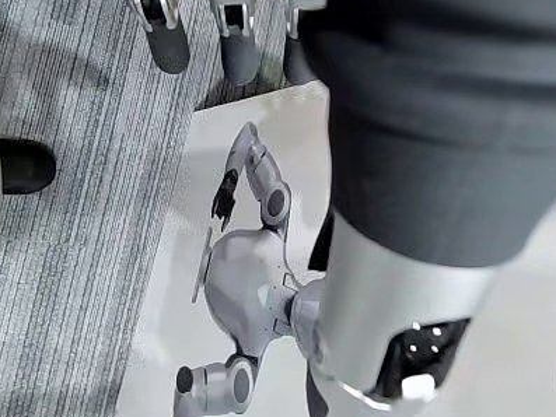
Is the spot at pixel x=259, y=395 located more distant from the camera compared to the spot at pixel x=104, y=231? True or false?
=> false
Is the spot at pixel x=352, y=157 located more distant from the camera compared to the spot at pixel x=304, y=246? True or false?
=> false
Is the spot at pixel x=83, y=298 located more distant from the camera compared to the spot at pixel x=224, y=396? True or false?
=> true
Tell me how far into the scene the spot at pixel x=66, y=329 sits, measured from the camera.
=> 57.0 centimeters
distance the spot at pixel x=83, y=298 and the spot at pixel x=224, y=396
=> 27.7 centimeters
